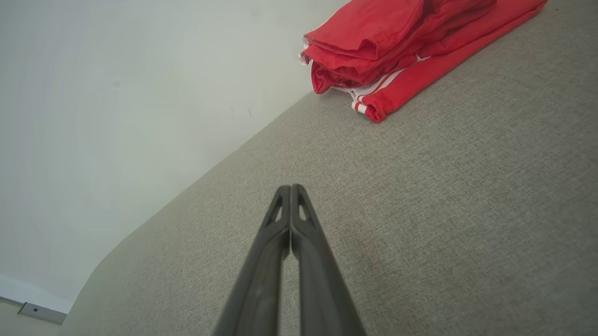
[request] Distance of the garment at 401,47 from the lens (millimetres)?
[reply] 205 millimetres.
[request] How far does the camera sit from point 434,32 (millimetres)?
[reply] The depth is 211 millimetres.
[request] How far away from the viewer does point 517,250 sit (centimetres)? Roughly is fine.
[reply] 12 centimetres.
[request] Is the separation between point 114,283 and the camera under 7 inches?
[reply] nope
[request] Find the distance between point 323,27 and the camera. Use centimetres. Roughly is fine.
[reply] Approximately 28 centimetres.
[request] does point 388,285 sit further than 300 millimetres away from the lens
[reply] nope
